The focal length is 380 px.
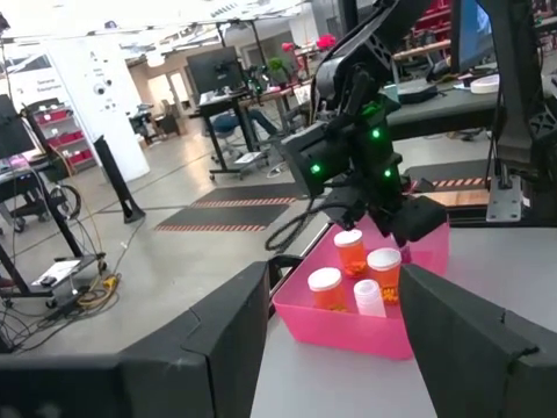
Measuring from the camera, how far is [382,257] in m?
0.499

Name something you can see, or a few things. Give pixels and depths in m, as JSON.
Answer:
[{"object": "pink bin", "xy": [356, 331], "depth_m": 0.427}]

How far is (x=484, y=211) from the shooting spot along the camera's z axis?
63.5cm

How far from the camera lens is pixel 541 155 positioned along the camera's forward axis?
0.503 m

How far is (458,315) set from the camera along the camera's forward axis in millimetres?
71

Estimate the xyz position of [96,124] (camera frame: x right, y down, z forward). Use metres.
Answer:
(-2.239, -1.040, 4.775)

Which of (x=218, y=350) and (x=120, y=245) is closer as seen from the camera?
(x=218, y=350)

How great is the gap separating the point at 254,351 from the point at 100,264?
10.873 ft

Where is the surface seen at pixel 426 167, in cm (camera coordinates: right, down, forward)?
(127.7, -35.5, 316.5)

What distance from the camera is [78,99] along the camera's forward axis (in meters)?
4.563

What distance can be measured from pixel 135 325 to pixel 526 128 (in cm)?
225.8

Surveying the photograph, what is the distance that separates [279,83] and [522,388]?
4.349 m

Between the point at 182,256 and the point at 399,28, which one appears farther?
the point at 182,256

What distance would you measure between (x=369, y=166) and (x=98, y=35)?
5335 millimetres

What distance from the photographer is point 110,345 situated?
213.3 cm

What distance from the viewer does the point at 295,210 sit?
3093mm

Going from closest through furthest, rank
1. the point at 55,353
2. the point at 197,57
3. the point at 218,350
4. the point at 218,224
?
the point at 218,350
the point at 55,353
the point at 218,224
the point at 197,57

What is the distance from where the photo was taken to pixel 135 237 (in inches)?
143.82
